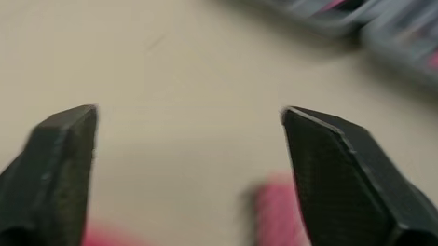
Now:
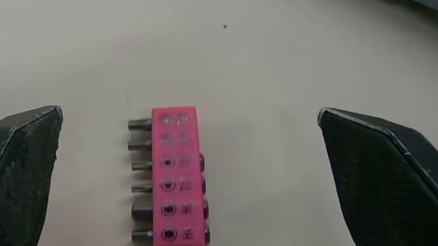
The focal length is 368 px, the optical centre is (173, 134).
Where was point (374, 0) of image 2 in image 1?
out of view
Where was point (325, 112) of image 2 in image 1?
on the gripper
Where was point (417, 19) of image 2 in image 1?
out of view
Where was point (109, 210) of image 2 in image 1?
out of view
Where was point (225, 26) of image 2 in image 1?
hidden
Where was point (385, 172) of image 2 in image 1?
on the gripper
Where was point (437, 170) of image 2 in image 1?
on the gripper
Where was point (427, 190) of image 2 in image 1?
on the gripper
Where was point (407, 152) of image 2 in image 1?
on the gripper
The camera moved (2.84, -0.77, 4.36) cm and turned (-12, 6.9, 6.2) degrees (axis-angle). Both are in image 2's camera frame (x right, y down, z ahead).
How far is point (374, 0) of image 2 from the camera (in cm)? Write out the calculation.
Match in image 1: out of view, so can't triangulate
Estimated depth ≈ 16.2 cm
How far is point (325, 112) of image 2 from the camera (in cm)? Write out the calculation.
Match in image 1: it moves with the camera, so can't triangulate
Estimated depth ≈ 9.8 cm
